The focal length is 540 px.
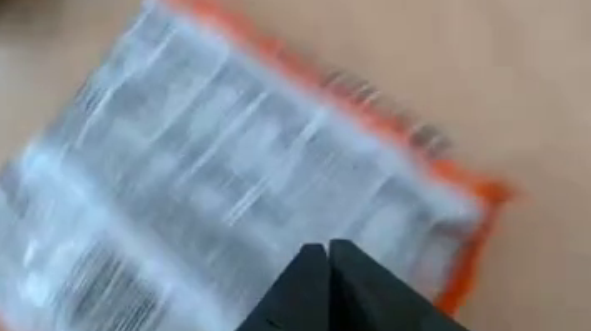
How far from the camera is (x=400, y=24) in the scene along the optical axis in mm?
166

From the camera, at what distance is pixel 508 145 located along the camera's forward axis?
0.476ft

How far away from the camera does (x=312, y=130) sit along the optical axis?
140 mm

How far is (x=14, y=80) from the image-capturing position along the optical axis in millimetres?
208

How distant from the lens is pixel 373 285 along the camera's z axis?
3.26 inches

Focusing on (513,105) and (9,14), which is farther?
(9,14)

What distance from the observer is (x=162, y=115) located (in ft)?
0.500

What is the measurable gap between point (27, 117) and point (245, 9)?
92mm

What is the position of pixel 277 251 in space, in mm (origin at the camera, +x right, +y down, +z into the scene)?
(-5, 21, 131)

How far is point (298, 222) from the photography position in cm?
13.3

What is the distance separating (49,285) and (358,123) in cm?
9.3

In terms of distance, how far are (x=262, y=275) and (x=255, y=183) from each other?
0.024m

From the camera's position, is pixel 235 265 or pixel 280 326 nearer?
pixel 280 326

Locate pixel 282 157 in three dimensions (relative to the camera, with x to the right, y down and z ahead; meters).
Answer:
(-0.004, -0.002, 0.140)

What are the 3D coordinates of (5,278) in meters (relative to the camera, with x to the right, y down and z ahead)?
(-0.081, 0.032, 0.146)

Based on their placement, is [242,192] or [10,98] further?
[10,98]

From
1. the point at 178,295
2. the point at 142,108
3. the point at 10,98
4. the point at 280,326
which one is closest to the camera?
the point at 280,326

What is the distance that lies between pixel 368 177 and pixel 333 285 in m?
0.050

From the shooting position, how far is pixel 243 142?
0.144 meters

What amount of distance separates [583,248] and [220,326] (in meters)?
0.089

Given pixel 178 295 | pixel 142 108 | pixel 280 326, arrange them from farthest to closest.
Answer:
pixel 142 108 → pixel 178 295 → pixel 280 326

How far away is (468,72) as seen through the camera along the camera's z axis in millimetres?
155
